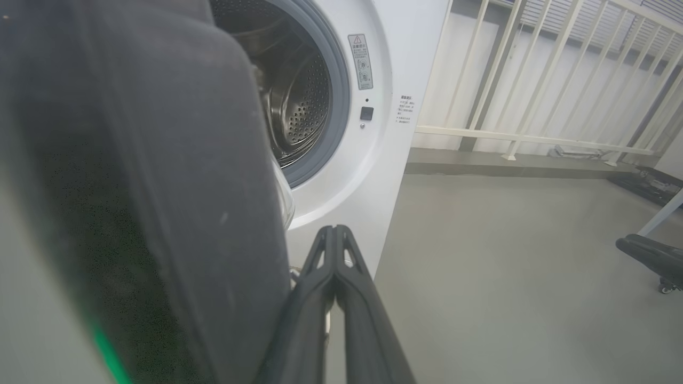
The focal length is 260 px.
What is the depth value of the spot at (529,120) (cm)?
143.7 centimeters
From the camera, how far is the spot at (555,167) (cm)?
154.5 centimeters
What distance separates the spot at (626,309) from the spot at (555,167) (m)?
1.058 meters
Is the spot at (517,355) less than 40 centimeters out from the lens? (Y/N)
N
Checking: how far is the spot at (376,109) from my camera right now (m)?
0.445 meters
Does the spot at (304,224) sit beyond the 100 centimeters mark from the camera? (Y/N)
N
